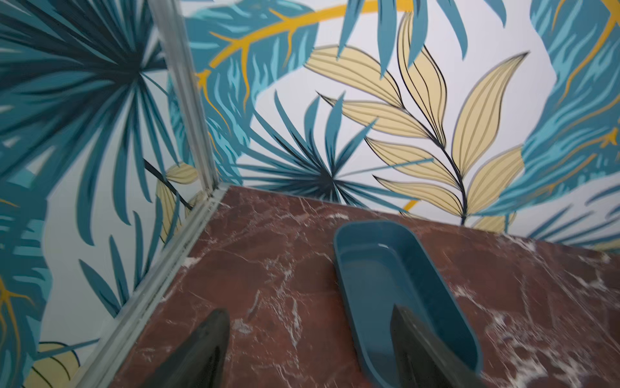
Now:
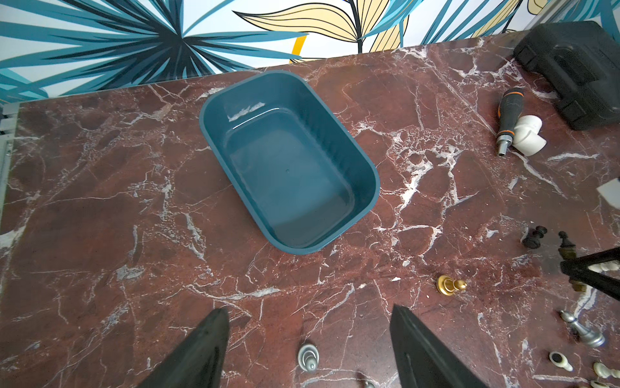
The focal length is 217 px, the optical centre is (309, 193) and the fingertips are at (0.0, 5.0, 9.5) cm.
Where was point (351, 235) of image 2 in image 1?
out of view
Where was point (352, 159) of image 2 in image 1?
[450, 321]
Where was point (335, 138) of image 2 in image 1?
[435, 293]
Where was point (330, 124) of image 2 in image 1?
[432, 278]
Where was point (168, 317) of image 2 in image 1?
[253, 386]
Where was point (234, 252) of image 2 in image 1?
[321, 355]
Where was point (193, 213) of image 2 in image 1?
[299, 302]
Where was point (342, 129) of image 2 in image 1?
[445, 287]
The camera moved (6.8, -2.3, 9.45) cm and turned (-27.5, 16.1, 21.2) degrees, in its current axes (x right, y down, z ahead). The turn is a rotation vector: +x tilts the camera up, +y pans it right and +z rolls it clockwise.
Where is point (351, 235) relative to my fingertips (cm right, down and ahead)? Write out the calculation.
Same point in image 1: out of view, so can't triangulate
Estimated depth ≈ 31.7 cm
Right of the camera ≈ 6.1 cm
Down from the camera ≈ 5.8 cm
From the fingertips = (right, down, depth) - fingertips = (6.1, 5.8, 31.7) - (0.0, 5.0, 9.5) = (6.1, 0.8, 22.2) cm
Between the fingers? no
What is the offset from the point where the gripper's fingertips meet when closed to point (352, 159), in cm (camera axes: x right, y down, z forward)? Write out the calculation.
Same point in image 1: (450, 321)
Lens distortion: small
Corrected for the turn = (450, 321) rotated by (27.5, -16.1, -21.2) degrees = (378, 163)
Parallax in x = 378 - 352 = 26 px
Pixels from centre = 378 - 309 = 69 px
Depth = (focal length × move right - pixels from centre × move ahead) / parallax = (217 × 6.8 - 69 × 9.45) / 26 = (1475.6 - 652.05) / 26 = 823.55 / 26 = 31.7 cm
Right of the camera ≈ 6.4 cm
Down from the camera ≈ -4.6 cm
From the fingertips = (right, down, depth) - fingertips = (6.4, -4.6, 31.7) - (0.0, 5.0, 9.5) = (6.4, -9.6, 22.2) cm
Between the fingers? no
